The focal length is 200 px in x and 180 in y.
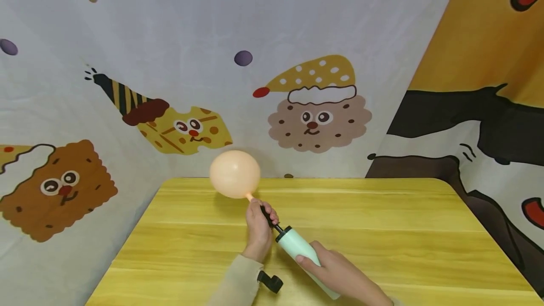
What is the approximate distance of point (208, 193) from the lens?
2.196 ft

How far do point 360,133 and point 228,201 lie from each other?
46.2 centimetres

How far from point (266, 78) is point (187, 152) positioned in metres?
0.384

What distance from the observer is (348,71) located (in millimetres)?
424

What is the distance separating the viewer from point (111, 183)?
1.777 feet

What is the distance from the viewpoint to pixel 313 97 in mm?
473

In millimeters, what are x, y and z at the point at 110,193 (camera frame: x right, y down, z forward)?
(-439, 121, 544)

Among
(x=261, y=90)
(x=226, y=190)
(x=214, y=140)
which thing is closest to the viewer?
(x=261, y=90)

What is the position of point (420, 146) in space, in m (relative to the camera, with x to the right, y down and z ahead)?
(0.442, -0.024, 0.587)

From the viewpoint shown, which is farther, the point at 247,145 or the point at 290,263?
the point at 247,145

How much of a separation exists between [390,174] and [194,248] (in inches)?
26.53

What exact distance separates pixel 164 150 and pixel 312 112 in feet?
1.581

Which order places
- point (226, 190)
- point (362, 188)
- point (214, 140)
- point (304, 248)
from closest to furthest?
point (304, 248)
point (226, 190)
point (214, 140)
point (362, 188)

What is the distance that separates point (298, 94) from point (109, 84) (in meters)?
0.451

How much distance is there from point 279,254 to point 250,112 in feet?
1.378

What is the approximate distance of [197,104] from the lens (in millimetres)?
499

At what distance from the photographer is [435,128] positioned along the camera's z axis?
525mm

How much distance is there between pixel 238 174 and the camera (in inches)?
20.45

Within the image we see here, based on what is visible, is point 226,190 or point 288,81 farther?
point 226,190

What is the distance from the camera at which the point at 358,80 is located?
439 mm

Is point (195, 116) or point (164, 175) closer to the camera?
point (195, 116)

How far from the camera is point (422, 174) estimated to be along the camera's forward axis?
0.677 metres

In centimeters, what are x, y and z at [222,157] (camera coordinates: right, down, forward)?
(-12.9, 1.2, 53.4)
